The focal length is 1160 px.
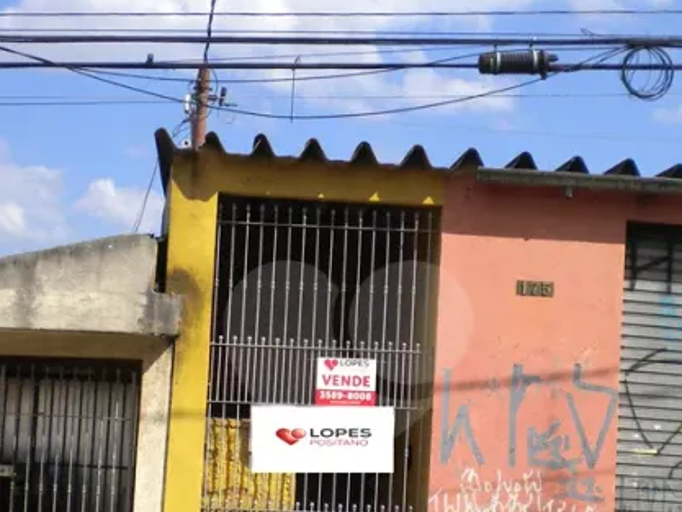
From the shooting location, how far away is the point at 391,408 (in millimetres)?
9656

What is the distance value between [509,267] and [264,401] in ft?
7.74

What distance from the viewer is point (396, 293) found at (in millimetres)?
9892

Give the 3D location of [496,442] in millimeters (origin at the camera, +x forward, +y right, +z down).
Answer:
(9624, 1299, 1556)

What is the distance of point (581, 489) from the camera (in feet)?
31.7

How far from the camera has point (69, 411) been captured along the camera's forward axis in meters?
9.80

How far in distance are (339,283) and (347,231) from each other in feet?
1.47

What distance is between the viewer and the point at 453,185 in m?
9.89

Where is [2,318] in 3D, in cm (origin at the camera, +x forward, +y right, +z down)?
(921, -267, 49)

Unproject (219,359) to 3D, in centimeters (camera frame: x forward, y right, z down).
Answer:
(967, -101, 86)

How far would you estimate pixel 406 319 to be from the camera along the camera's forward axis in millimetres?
9871

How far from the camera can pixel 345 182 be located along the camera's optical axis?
980 centimetres

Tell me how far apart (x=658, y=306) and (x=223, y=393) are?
151 inches

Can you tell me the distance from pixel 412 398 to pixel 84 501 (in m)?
2.89

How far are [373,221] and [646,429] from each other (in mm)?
2959

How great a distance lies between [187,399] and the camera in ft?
31.1

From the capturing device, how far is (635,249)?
10.2 metres

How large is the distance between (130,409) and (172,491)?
0.86 meters
